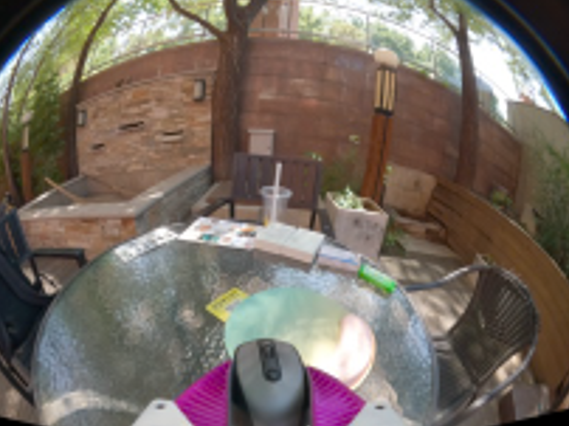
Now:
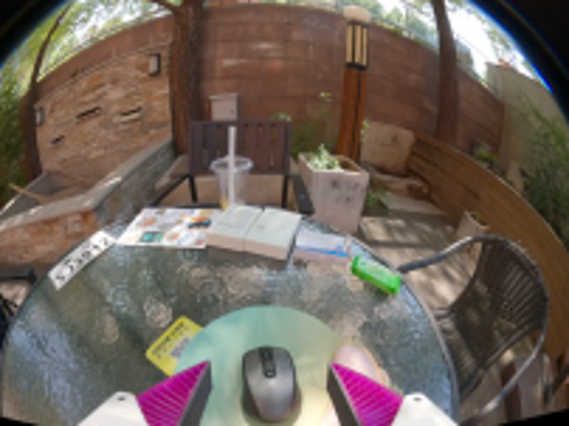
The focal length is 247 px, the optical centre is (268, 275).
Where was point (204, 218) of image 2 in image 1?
[250, 230]
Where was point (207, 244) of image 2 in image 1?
[254, 246]
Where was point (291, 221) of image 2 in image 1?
[318, 238]
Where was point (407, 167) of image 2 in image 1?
[427, 212]
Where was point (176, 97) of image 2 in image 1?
[216, 125]
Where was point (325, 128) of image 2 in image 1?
[352, 170]
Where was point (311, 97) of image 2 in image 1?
[341, 139]
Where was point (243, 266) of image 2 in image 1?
[279, 266]
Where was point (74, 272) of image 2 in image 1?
[141, 252]
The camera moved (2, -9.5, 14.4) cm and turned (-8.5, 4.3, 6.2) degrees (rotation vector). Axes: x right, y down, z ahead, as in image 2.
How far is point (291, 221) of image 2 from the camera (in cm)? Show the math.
Match in image 1: (318, 238)
Lens distortion: small
Corrected for the turn = (318, 238) rotated by (8.5, -4.3, -6.2) degrees = (294, 196)
Parallax in y = 196 - 221 = -25 px
Pixels from centre = 196 - 275 = -79 px
Depth = (focal length · move down - pixels from centre · move ahead) / parallax = (247 · (-9.5) - (-79) · 14.4) / (-25) = (-2346.5 - (-1137.6)) / (-25) = -1208.9 / (-25) = 48.4 cm
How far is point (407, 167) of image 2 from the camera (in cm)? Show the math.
Match in image 1: (427, 212)
Lens distortion: too large to triangulate
Estimated depth ≈ 298.8 cm
